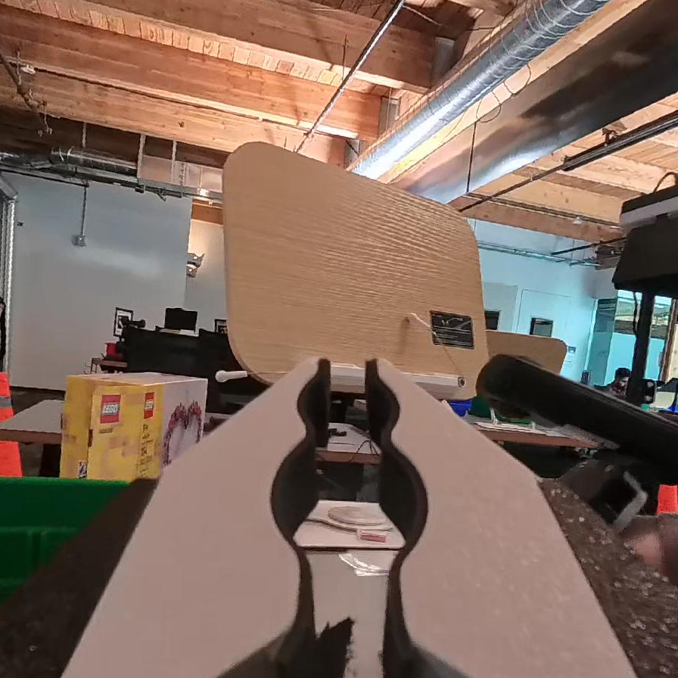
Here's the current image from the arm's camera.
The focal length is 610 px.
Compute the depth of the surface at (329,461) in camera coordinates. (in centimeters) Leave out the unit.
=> 187.6
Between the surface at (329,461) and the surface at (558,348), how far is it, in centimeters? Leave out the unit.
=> 93.9
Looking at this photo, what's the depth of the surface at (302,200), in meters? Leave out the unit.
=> 0.626
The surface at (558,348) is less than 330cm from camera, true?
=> Yes
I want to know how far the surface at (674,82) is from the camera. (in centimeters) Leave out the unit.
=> 301.5
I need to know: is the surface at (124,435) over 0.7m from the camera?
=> No
